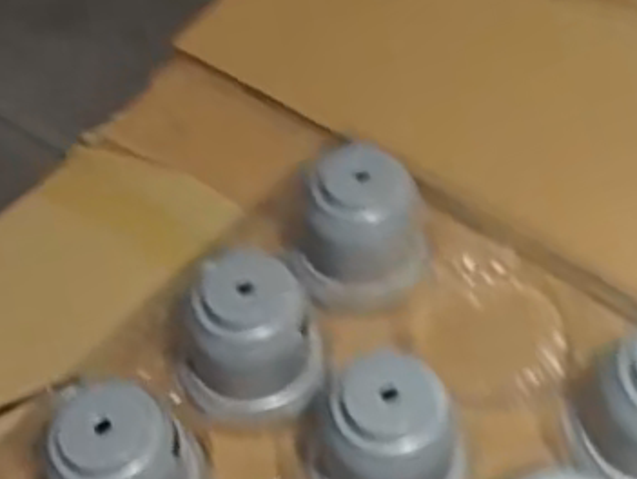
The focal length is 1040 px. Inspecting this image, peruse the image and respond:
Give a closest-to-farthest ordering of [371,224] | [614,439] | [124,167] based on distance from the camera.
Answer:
[614,439] < [371,224] < [124,167]

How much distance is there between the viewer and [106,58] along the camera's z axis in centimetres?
205.4

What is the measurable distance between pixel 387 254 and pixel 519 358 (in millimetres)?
107

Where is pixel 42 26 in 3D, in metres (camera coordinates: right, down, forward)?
(-0.543, -0.420, 2.016)

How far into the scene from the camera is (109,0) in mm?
2076

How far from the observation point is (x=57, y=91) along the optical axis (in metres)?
1.997

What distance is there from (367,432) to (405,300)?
144mm

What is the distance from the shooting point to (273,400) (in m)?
0.619

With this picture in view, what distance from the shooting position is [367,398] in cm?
54.7

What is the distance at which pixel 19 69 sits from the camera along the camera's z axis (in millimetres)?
1980

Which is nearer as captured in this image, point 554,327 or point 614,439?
point 614,439

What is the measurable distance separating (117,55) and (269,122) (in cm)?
138.3

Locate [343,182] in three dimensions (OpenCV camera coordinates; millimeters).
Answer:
(15, -35, 631)

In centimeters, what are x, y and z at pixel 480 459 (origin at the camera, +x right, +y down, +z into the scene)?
(9.4, 12.9, 62.0)

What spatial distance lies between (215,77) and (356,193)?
22.0 centimetres

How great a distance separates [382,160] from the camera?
64.5 cm

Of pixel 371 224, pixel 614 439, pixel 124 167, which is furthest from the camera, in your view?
pixel 124 167

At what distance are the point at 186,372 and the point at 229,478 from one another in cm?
6.8

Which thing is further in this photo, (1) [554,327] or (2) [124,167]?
(2) [124,167]

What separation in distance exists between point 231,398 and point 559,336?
21.3 centimetres

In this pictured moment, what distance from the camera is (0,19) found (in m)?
1.992

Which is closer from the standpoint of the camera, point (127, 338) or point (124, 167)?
point (127, 338)

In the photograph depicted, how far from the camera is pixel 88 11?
205.6cm
